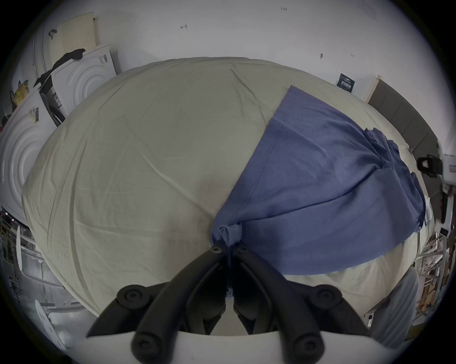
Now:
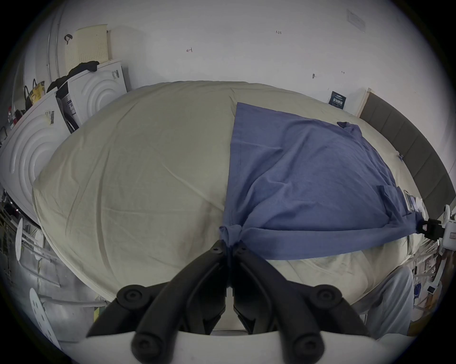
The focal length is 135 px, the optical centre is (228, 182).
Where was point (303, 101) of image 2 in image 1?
[312, 80]
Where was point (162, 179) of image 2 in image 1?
[140, 178]
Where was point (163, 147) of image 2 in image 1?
[145, 132]
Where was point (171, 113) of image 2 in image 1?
[159, 90]
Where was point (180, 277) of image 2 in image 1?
on the gripper
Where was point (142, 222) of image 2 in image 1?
[117, 246]
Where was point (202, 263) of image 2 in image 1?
on the gripper
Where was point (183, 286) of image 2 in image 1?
on the gripper
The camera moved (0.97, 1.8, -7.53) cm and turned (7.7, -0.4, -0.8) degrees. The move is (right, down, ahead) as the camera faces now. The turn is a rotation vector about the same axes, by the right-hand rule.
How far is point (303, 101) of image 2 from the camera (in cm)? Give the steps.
Same point in image 1: (312, 80)
Lens distortion: too large to triangulate
Depth ~ 60.0 cm
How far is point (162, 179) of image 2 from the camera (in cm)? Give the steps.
Same point in image 1: (140, 178)
Lens distortion: too large to triangulate
Depth ~ 21.4 cm
